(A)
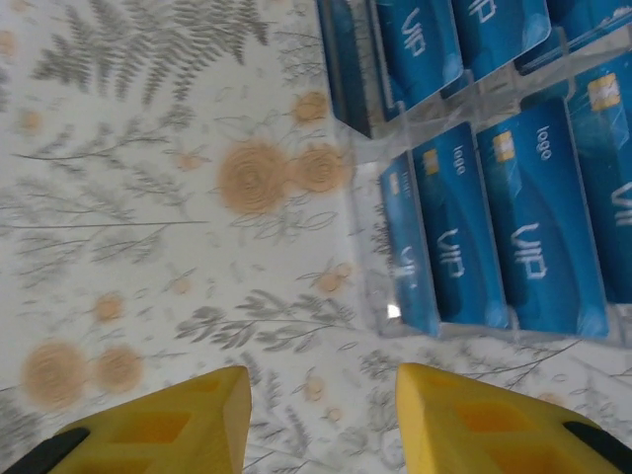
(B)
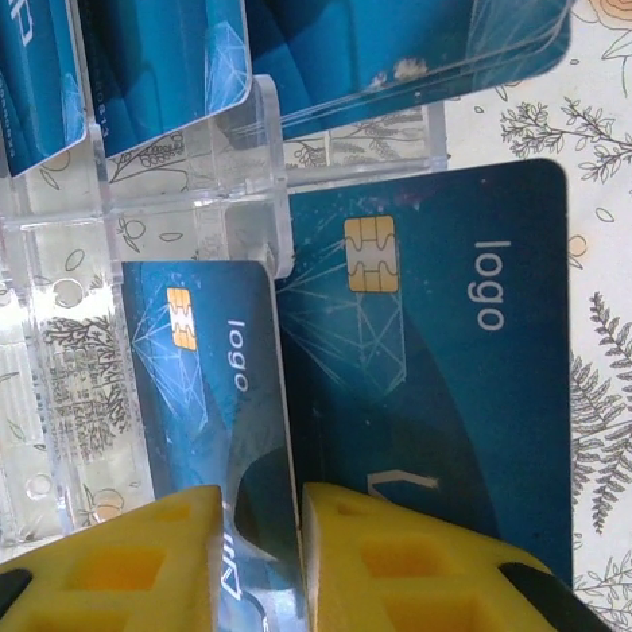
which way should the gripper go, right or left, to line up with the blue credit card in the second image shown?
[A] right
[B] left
A
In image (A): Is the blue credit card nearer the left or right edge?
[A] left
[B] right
B
